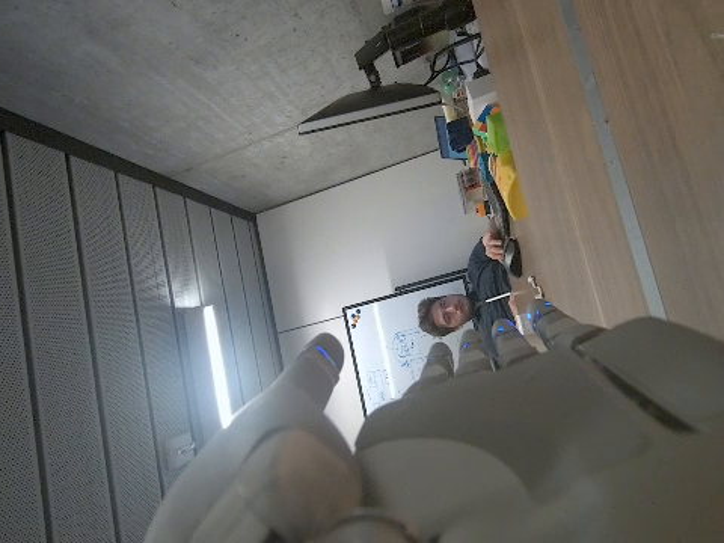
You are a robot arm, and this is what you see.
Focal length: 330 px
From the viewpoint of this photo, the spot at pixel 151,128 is 160cm away.
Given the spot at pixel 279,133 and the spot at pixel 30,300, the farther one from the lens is the spot at pixel 279,133.
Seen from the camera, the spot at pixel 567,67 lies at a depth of 26cm.
